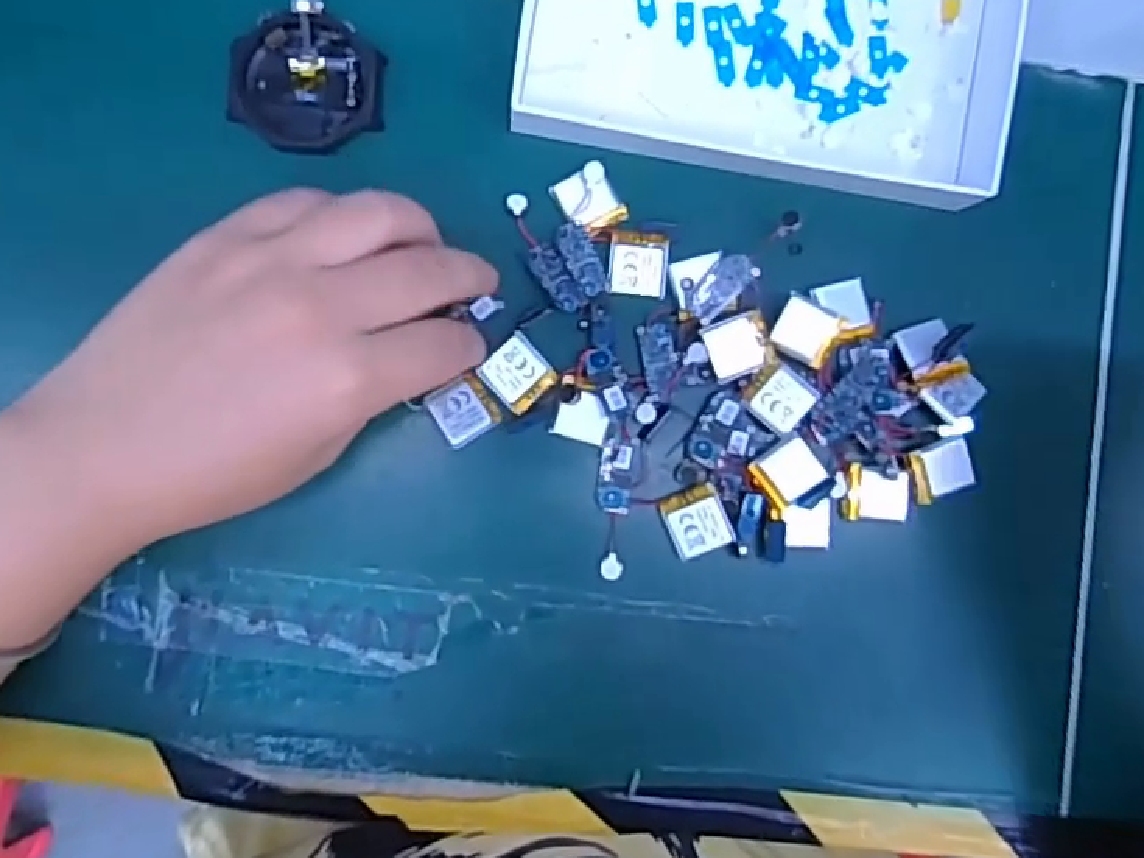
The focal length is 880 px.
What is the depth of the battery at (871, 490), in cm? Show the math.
Endpoints: (841, 503), (910, 503)
Actual size ~ 2.6 cm
Size in pixels = 910 - 841 = 69 px
Distance from the camera = focal length * actual size / size in pixels = 880 * 2.6 / 69 = 33.2 cm
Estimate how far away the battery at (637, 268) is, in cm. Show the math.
Endpoints: (637, 231), (637, 297)
Actual size ~ 2.4 cm
Size in pixels = 297 - 231 = 66 px
Distance from the camera = focal length * actual size / size in pixels = 880 * 2.4 / 66 = 32.0 cm
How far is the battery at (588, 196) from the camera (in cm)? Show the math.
Endpoints: (574, 171), (605, 229)
Actual size ~ 2.4 cm
Size in pixels = sqrt((605 - 574)**2 + (229 - 171)**2) = 66 px
Distance from the camera = focal length * actual size / size in pixels = 880 * 2.4 / 66 = 32.0 cm
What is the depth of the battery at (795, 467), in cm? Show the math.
Endpoints: (769, 447), (813, 505)
Actual size ~ 2.6 cm
Size in pixels = sqrt((813 - 769)**2 + (505 - 447)**2) = 73 px
Distance from the camera = focal length * actual size / size in pixels = 880 * 2.6 / 73 = 31.3 cm
